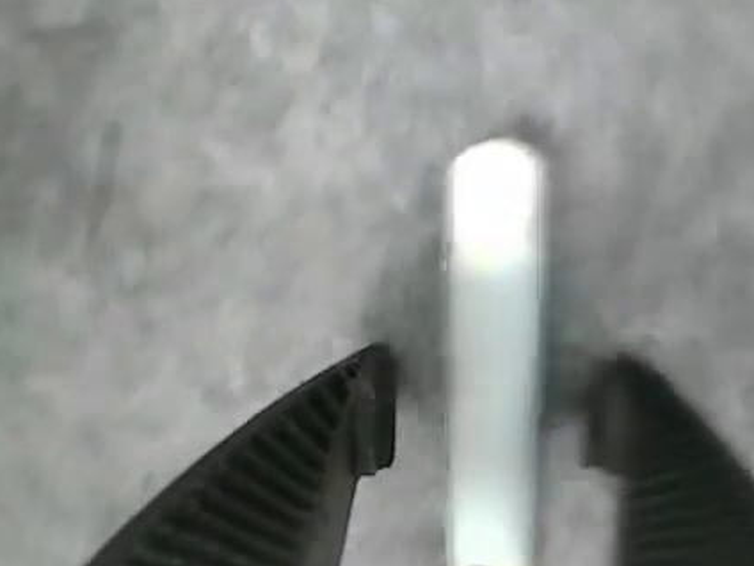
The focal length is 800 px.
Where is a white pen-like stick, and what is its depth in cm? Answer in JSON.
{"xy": [497, 244], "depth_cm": 10.9}
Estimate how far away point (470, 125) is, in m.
0.109
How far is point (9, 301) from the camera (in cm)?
11.6
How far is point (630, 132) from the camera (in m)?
0.110
